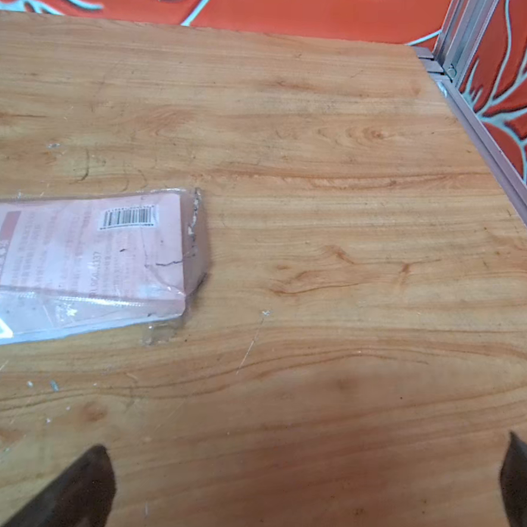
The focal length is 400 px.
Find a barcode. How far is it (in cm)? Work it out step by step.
Pixel: (120, 217)
Edge pixels: (102, 218), (156, 215)
Size in pixels = sqrt((156 - 102)^2 + (218 - 215)^2) = 54 px
True size ≈ 2.9 cm
Distance from the camera = focal length * true size / size in pixels = 400 * 2.9 / 54 = 21.5 cm
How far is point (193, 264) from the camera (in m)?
0.217
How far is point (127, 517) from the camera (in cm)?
14.3
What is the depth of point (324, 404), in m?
0.180
